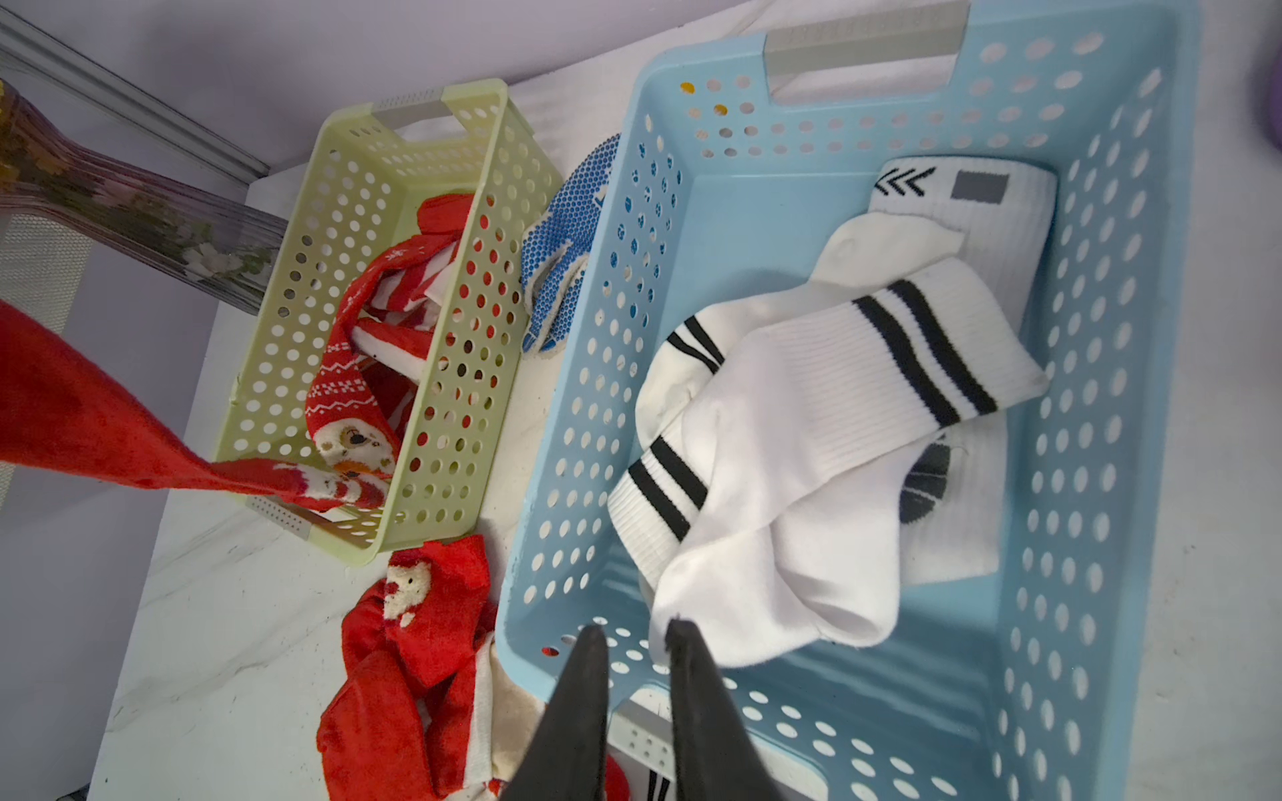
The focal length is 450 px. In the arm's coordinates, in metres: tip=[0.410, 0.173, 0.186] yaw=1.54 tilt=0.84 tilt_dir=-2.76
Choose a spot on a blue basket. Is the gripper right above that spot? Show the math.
Blue basket: pixel (1083, 625)
Spot straight below the gripper: (736, 593)
Offset right in the image ≈ 0.108 m
Offset up in the image ≈ -0.004 m
Image right, in the arm's axes = (cos(yaw), sin(yaw)) = (cos(1.54), sin(1.54)) = (0.031, 1.000)
Image up, in the arm's axes = (-sin(yaw), cos(yaw)) = (-1.000, 0.031)
Move = offset right * image right + offset up * image up = 0.108 * (0.031, 1.000) + (-0.004) * (-1.000, 0.031) = (0.007, 0.108) m
New position = tip + move = (0.410, 0.173) + (0.007, 0.108) = (0.417, 0.281) m
Length of the move = sqrt(0.007^2 + 0.108^2) = 0.108 m
Lined up (within 0.02 m)? 0.108 >= 0.02, so no
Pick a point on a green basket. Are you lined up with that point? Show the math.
Green basket: pixel (362, 131)
Spot straight below the gripper: (736, 593)
Offset right in the image ≈ -0.289 m
Offset up in the image ≈ 0.319 m
Image right, in the arm's axes = (cos(yaw), sin(yaw)) = (cos(1.54), sin(1.54)) = (0.031, 1.000)
Image up, in the arm's axes = (-sin(yaw), cos(yaw)) = (-1.000, 0.031)
Move = offset right * image right + offset up * image up = -0.289 * (0.031, 1.000) + 0.319 * (-1.000, 0.031) = (-0.328, -0.279) m
New position = tip + move = (0.410, 0.173) + (-0.328, -0.279) = (0.082, -0.106) m
Length of the move = sqrt((-0.328)^2 + (-0.279)^2) = 0.431 m
Lined up (within 0.02 m)? 0.431 >= 0.02, so no
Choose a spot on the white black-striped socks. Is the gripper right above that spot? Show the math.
White black-striped socks: pixel (819, 428)
Spot straight below the gripper: (736, 593)
Offset right in the image ≈ 0.037 m
Offset up in the image ≈ 0.063 m
Image right, in the arm's axes = (cos(yaw), sin(yaw)) = (cos(1.54), sin(1.54)) = (0.031, 1.000)
Image up, in the arm's axes = (-sin(yaw), cos(yaw)) = (-1.000, 0.031)
Move = offset right * image right + offset up * image up = 0.037 * (0.031, 1.000) + 0.063 * (-1.000, 0.031) = (-0.062, 0.039) m
New position = tip + move = (0.410, 0.173) + (-0.062, 0.039) = (0.348, 0.212) m
Length of the move = sqrt((-0.062)^2 + 0.039^2) = 0.073 m
Lined up (within 0.02 m)? 0.073 >= 0.02, so no
